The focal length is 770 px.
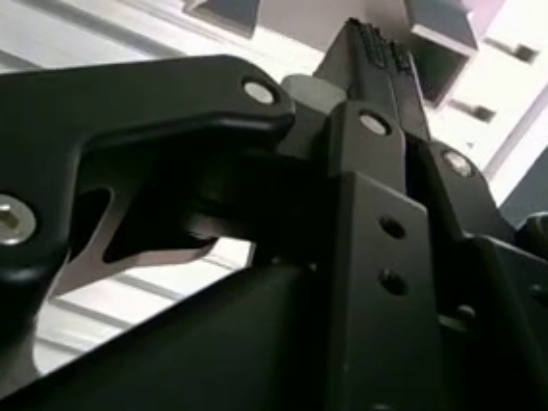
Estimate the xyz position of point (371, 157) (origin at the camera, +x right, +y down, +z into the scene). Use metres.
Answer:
(0.014, -0.007, 0.111)

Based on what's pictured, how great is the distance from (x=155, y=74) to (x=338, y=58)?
0.058 metres

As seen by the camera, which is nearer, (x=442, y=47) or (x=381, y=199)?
(x=381, y=199)

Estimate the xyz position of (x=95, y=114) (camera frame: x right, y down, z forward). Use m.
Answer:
(-0.022, -0.011, 0.093)

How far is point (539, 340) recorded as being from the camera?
0.281 ft

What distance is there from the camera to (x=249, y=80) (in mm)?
116

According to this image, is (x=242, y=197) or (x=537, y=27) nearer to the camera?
(x=242, y=197)

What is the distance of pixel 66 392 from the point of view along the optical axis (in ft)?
0.215

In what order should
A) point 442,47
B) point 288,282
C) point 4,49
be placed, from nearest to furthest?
1. point 288,282
2. point 442,47
3. point 4,49

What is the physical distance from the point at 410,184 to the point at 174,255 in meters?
0.039

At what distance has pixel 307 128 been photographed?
12.2 centimetres

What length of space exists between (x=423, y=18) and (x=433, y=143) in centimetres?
21.7

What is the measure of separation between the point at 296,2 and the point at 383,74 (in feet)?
0.730

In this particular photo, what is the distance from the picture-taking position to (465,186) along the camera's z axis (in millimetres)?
123

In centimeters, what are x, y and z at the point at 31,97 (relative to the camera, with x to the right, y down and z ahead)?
(-2.9, -1.3, 9.1)

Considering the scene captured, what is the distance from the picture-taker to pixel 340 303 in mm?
79

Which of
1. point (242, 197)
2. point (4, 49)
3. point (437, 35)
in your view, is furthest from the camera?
point (4, 49)

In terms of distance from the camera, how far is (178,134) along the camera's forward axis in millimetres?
99

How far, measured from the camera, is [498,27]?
368 millimetres

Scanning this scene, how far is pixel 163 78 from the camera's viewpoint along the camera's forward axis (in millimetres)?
106

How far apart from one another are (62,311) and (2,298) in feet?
1.495
